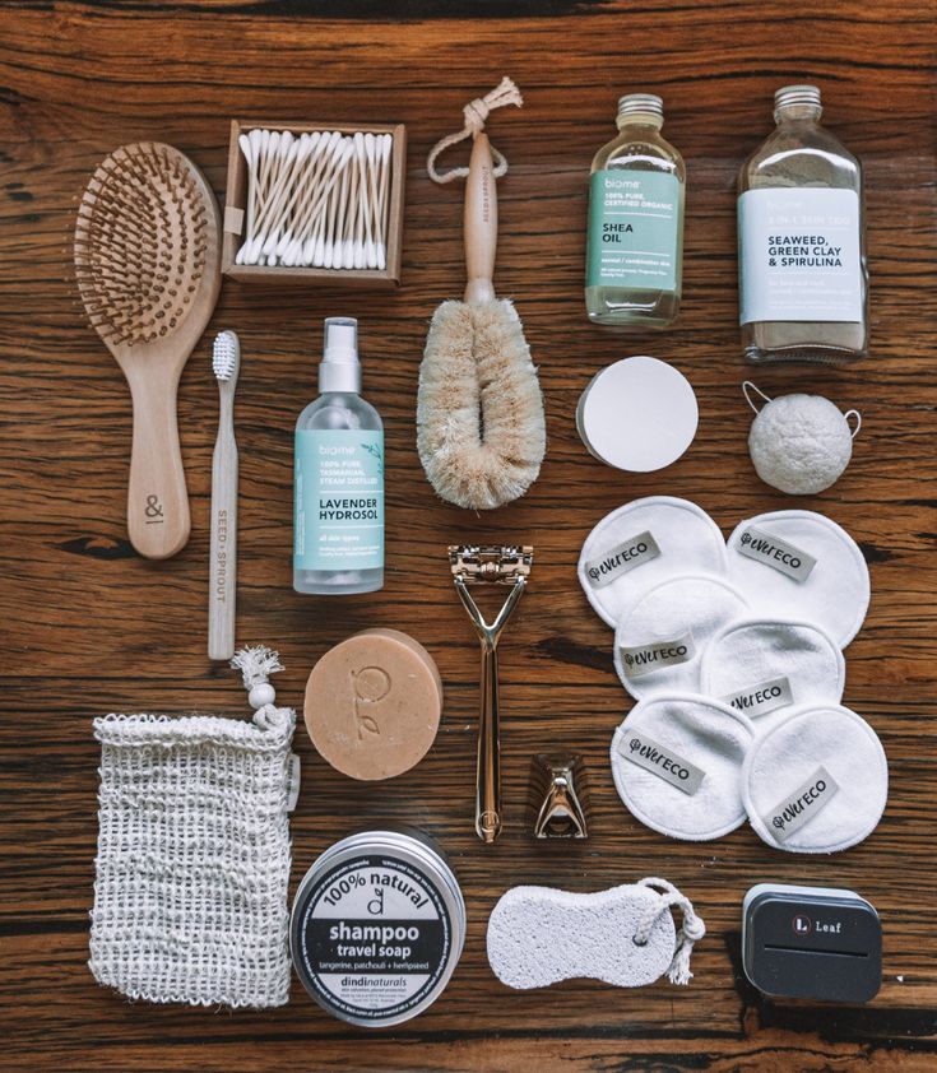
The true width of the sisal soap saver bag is 0.11 metres.
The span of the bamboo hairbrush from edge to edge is 0.07 metres.
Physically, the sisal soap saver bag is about 0.20 metres in length.
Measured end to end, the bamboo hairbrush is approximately 0.24 metres.
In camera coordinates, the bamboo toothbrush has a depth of 0.60 metres.
